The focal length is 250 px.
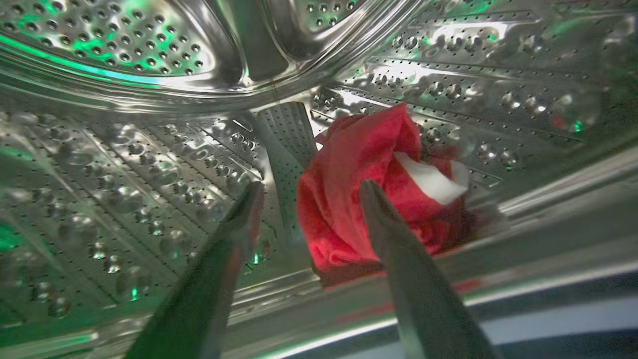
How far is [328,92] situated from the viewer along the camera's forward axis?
35.1 cm

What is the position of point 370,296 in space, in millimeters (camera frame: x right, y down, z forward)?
(33, 78, 156)

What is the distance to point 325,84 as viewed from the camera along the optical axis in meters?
0.356

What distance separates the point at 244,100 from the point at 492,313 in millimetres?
339

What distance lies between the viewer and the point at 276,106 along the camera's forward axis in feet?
1.108

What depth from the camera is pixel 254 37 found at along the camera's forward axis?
30.2 centimetres

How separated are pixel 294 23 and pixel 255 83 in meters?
0.097

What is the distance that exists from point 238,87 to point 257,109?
0.049 meters

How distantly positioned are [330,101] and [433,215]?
224 millimetres

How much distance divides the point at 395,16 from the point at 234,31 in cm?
19.9

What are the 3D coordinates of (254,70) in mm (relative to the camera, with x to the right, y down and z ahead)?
(-87, -143, 342)

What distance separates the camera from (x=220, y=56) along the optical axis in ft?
1.024

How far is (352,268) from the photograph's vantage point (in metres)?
0.178

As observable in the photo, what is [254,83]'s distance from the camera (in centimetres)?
35.2

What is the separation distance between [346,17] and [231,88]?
17.8cm

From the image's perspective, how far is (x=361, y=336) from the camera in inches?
5.74

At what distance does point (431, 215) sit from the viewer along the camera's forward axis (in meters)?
0.168

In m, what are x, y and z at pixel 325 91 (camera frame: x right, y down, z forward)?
(0.011, -0.116, 0.353)
